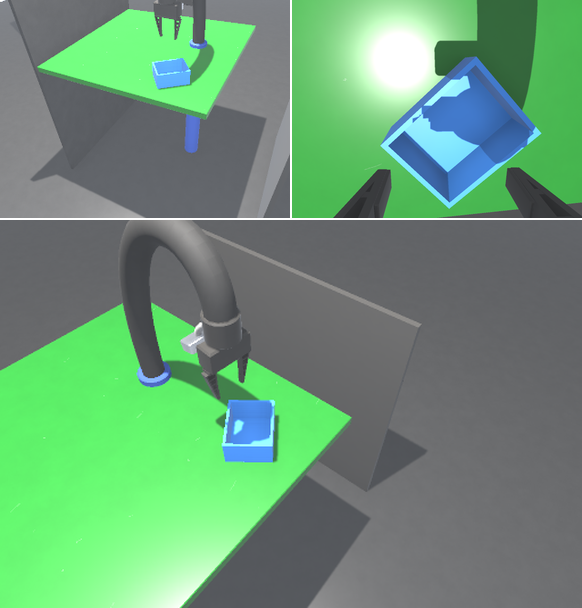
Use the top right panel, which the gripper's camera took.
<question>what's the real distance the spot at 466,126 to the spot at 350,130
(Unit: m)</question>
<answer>0.163 m.</answer>
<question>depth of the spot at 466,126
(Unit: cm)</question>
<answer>28.2 cm.</answer>
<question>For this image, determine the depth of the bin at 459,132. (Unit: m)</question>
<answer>0.284 m.</answer>
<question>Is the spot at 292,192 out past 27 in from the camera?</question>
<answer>No.</answer>
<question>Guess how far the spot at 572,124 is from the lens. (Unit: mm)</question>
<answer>291 mm.</answer>
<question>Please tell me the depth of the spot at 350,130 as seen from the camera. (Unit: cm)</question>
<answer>28.1 cm.</answer>
